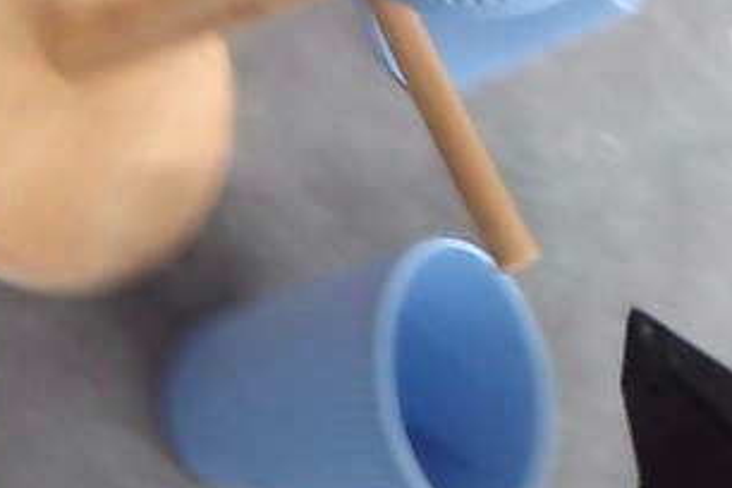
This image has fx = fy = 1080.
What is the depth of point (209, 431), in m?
0.35
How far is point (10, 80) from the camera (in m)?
0.34
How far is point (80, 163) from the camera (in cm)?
35.4
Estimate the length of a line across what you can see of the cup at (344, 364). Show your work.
Real span ~ 12.7 cm
Opposite edges: (186, 335), (553, 404)
Span in the image = sqrt((553 - 186)**2 + (404 - 335)**2) = 373 px
